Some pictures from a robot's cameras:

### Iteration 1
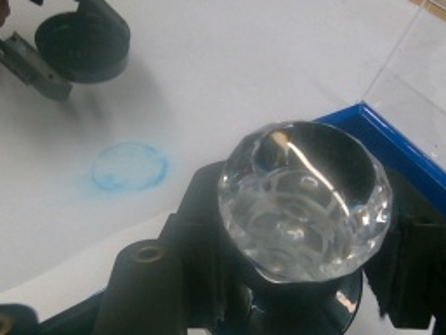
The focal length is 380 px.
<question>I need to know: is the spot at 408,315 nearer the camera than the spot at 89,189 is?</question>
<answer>Yep</answer>

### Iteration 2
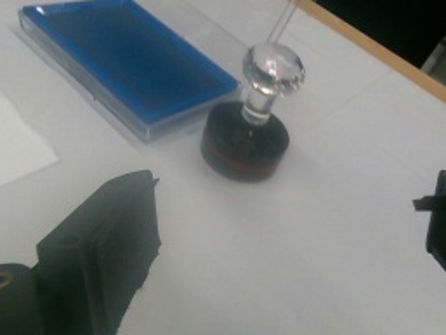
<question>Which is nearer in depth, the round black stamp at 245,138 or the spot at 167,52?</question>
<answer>The round black stamp at 245,138</answer>
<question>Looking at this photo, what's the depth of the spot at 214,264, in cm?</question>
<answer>18.8 centimeters</answer>
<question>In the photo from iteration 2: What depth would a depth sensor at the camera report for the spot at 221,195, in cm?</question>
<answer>22.1 centimeters</answer>
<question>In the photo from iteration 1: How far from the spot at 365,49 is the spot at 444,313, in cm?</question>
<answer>34.8 centimeters</answer>
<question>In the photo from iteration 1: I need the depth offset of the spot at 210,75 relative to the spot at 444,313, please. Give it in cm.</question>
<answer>26.2 centimeters</answer>
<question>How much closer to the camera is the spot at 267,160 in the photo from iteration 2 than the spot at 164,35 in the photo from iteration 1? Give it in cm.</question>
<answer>15.1 centimeters</answer>
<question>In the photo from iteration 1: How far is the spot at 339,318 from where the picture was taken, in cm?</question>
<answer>8.7 centimeters</answer>
